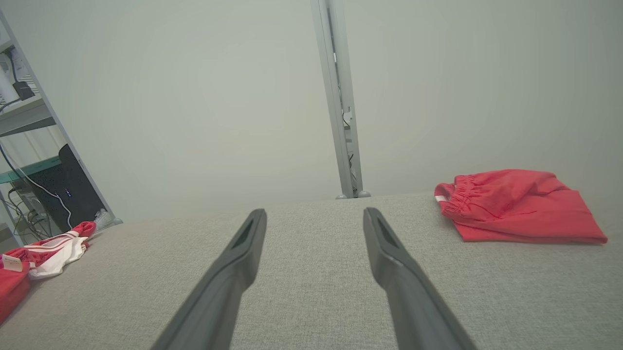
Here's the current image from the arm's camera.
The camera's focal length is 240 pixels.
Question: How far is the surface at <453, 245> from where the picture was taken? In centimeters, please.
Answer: 28.0 centimeters

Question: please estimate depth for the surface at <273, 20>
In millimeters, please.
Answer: 595 millimeters

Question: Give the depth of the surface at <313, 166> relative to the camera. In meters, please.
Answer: 0.747 meters

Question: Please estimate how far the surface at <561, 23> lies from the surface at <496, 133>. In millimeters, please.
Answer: 261 millimeters

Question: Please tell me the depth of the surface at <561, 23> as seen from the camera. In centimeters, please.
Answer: 48.7 centimeters

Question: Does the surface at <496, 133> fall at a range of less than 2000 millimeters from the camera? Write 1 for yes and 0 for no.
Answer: 1

